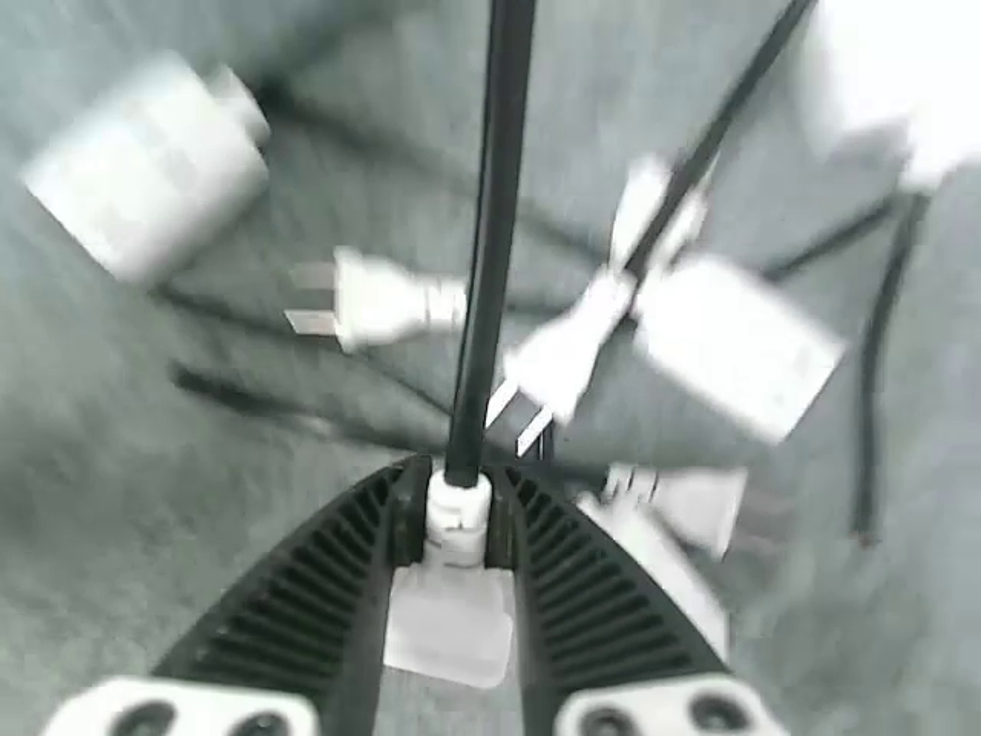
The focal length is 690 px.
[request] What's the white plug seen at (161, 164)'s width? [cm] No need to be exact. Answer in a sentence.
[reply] The breadth of the white plug seen at (161, 164) is about 6 centimeters.
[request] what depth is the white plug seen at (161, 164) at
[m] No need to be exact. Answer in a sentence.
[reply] The z-distance from the camera to the white plug seen at (161, 164) is 0.17 meters.
